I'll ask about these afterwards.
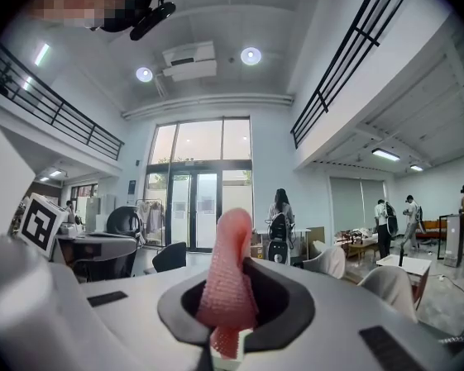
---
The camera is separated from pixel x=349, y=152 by 2.48 metres.
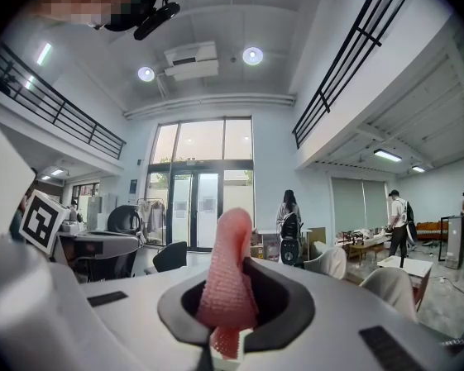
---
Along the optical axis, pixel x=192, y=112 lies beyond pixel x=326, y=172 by 0.77 metres.
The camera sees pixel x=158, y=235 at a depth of 3.38 metres.
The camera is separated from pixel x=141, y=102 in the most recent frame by 4.15 metres.
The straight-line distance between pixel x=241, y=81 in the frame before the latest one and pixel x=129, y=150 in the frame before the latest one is 4.73 metres.
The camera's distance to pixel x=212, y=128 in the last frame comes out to 4.24 metres.
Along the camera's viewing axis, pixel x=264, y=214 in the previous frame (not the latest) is 3.18 metres out.
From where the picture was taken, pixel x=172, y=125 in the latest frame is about 4.38 metres away.
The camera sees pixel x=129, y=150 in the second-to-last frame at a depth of 3.88 metres.
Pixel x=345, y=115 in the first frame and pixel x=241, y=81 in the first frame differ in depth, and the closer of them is pixel x=345, y=115 in the first frame.
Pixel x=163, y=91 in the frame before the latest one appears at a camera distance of 3.73 metres.
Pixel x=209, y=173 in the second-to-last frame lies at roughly 3.80 metres from the camera.
